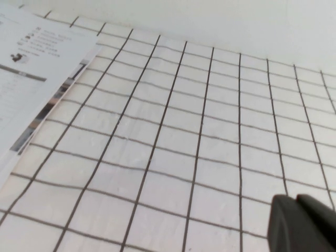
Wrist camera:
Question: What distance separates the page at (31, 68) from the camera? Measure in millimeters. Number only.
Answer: 403

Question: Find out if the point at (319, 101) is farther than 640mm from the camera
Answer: no

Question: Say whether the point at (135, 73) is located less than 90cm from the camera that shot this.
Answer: yes

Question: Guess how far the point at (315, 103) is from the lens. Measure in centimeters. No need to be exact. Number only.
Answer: 49

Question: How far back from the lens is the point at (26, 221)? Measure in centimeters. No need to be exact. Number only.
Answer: 26

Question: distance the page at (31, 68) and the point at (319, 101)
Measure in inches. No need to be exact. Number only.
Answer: 16

